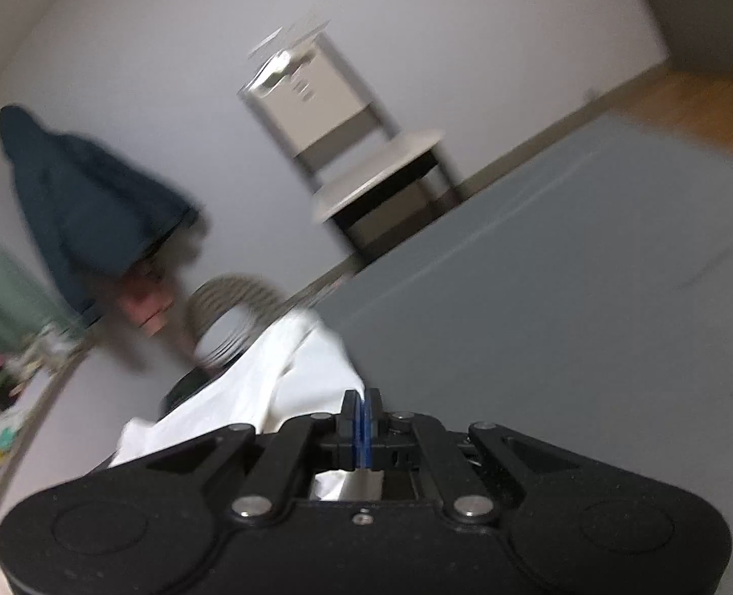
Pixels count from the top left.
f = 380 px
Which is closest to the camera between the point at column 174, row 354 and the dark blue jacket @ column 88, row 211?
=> The dark blue jacket @ column 88, row 211.
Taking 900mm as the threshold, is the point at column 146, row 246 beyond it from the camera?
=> Yep.
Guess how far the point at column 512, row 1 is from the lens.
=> 1140mm.
